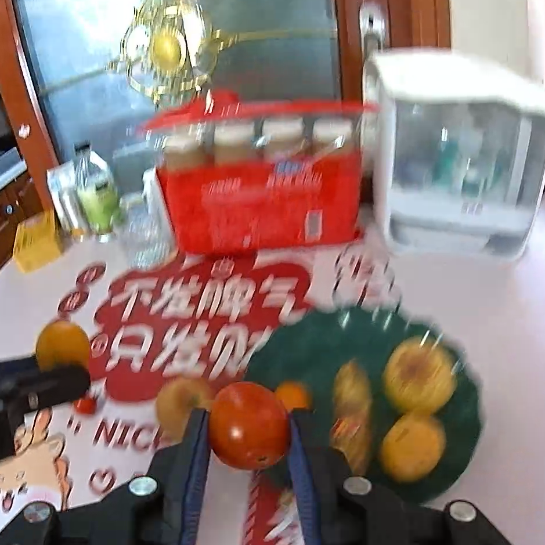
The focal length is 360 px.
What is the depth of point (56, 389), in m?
0.144
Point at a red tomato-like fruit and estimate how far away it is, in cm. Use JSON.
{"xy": [248, 422], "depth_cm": 11.0}
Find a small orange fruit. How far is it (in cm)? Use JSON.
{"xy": [293, 396], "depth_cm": 31.3}
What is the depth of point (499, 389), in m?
0.320
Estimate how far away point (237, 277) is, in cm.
50.5
